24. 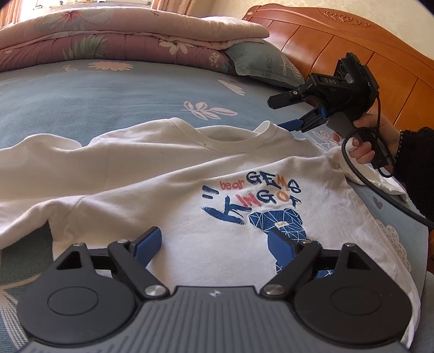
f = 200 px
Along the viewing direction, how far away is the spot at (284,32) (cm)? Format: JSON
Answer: {"value_cm": 97.5}
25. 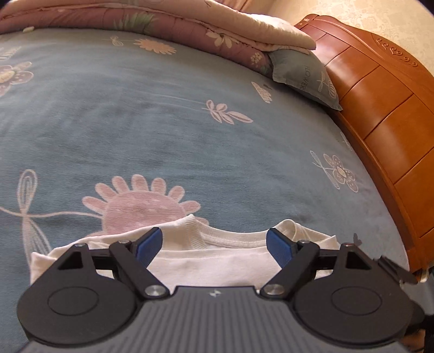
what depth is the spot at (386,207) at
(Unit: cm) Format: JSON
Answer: {"value_cm": 58.6}
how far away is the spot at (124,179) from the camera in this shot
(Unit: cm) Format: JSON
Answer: {"value_cm": 23.1}
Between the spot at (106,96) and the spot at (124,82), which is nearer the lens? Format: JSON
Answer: {"value": "spot at (106,96)"}
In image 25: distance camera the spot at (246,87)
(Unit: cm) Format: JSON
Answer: {"value_cm": 58.5}
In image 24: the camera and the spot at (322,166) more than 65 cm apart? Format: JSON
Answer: {"value": false}
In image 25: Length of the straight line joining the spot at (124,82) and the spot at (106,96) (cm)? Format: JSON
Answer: {"value_cm": 7.0}
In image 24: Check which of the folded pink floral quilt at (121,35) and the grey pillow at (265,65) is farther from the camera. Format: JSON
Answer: {"value": "grey pillow"}
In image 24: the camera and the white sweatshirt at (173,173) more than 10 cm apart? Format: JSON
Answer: {"value": true}
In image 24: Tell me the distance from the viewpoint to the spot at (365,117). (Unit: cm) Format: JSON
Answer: {"value_cm": 22.0}
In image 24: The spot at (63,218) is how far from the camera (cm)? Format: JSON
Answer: {"value_cm": 11.1}
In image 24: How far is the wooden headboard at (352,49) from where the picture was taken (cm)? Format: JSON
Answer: {"value_cm": 66.4}
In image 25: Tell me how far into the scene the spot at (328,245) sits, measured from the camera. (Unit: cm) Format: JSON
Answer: {"value_cm": 29.5}
